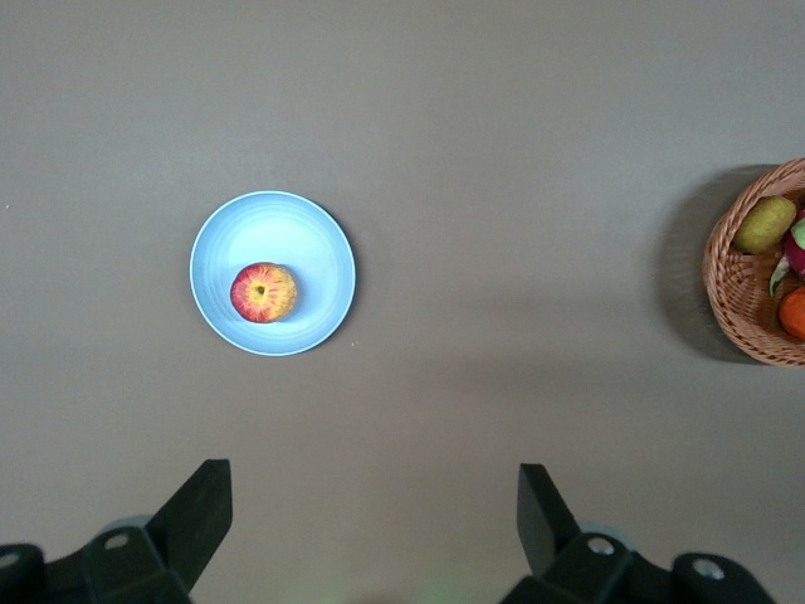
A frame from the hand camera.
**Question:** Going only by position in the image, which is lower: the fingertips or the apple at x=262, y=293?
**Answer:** the fingertips

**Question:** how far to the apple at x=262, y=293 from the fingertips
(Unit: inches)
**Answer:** 16.7

